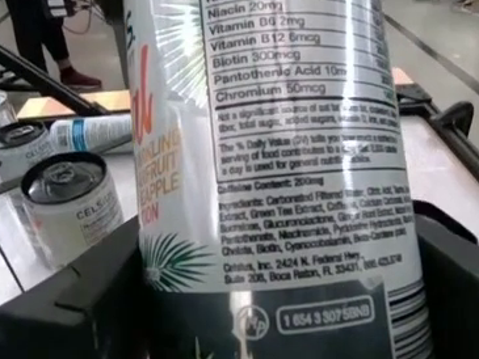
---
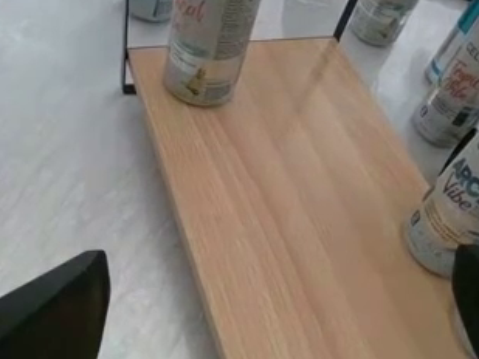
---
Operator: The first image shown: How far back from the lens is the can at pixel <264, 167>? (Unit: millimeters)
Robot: 68 millimeters
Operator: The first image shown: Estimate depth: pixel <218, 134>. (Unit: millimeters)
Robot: 70 millimeters
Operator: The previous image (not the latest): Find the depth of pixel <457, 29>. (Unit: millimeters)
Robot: 3403 millimeters
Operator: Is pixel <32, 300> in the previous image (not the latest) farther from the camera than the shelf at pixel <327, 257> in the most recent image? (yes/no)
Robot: no
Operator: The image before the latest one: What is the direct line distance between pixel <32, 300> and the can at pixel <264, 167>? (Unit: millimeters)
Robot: 40 millimeters
